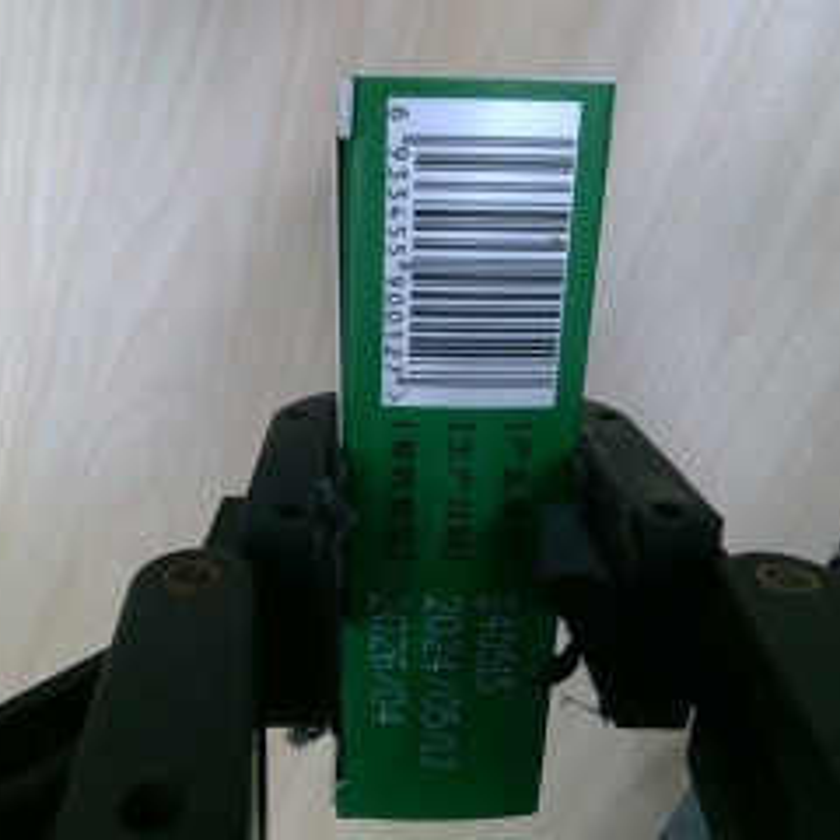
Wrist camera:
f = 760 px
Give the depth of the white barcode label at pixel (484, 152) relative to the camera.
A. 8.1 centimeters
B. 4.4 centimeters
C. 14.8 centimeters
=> A. 8.1 centimeters
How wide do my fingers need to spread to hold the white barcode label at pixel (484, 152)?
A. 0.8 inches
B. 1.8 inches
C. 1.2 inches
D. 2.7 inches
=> A. 0.8 inches
